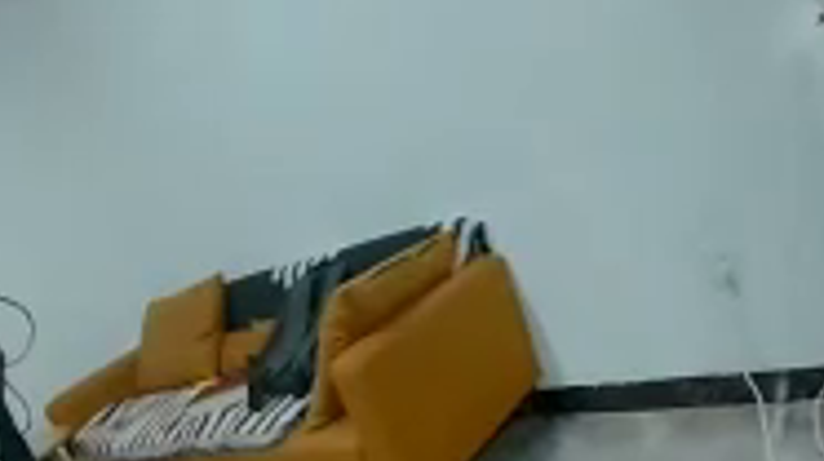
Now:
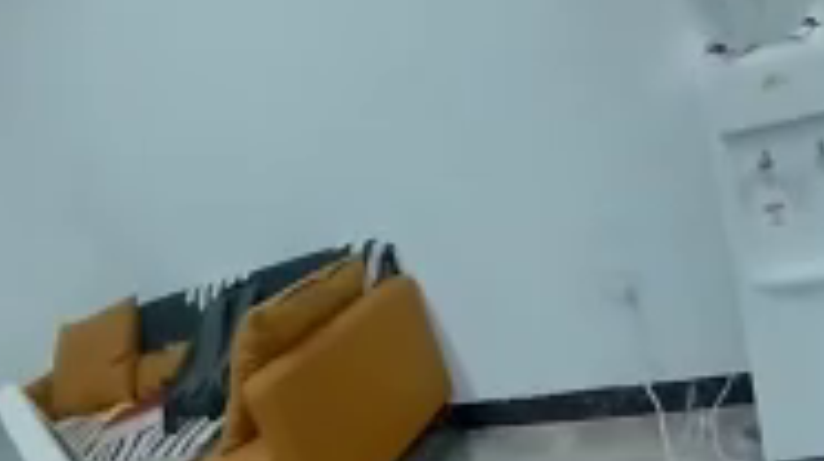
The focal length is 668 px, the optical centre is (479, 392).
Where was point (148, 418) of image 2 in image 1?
[232, 395]
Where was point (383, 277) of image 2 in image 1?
[472, 256]
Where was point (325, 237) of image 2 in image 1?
[415, 216]
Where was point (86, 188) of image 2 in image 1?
[173, 166]
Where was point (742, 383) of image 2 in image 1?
out of view
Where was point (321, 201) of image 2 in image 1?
[410, 179]
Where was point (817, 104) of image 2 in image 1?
out of view
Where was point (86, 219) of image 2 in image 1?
[172, 197]
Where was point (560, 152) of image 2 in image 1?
[661, 129]
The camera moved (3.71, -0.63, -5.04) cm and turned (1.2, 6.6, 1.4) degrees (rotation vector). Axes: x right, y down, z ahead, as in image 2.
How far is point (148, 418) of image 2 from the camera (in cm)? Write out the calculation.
Same point in image 1: (232, 395)
Lens distortion: too large to triangulate
Depth ≈ 183.1 cm
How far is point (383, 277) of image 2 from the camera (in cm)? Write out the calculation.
Same point in image 1: (472, 256)
Lens distortion: small
Corrected for the turn = (472, 256) rotated by (-1.2, -6.6, -1.4) degrees = (392, 271)
Parallax in x = 392 − 383 = 9 px, too small to triangulate
Depth ≈ 182.1 cm
